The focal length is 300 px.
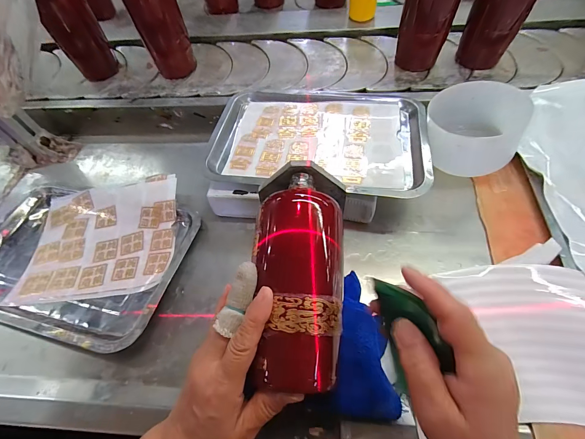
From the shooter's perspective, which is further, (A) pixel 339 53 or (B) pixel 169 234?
(A) pixel 339 53

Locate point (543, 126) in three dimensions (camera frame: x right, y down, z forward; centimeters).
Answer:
(39.2, -14.5, 46.3)

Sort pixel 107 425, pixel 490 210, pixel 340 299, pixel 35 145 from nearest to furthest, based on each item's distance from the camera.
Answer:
pixel 340 299
pixel 107 425
pixel 490 210
pixel 35 145

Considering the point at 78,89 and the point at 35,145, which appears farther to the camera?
the point at 78,89

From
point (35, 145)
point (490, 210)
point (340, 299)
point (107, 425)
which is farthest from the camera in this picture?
point (35, 145)

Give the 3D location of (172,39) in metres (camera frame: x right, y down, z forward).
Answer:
(-0.222, -0.331, 0.545)

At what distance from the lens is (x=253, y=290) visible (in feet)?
0.802

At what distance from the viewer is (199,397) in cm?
22.2

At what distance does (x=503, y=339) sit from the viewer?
1.043ft

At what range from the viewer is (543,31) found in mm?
599

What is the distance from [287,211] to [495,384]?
19.0 cm

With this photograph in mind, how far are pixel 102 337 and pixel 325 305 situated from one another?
26.2 cm

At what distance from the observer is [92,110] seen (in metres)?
0.540

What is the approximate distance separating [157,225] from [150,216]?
0.016 meters

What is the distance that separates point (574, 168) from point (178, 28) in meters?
0.685

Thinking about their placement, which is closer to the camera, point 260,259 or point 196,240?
point 260,259

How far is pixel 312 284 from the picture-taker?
235 millimetres

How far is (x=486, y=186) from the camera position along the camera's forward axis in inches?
16.95

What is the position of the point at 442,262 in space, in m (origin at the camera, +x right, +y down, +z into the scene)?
(0.188, 0.054, 0.373)

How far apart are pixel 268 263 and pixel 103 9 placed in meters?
0.831

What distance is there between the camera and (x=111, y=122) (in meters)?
0.555

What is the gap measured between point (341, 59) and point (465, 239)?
1.363 feet

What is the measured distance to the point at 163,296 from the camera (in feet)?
1.168
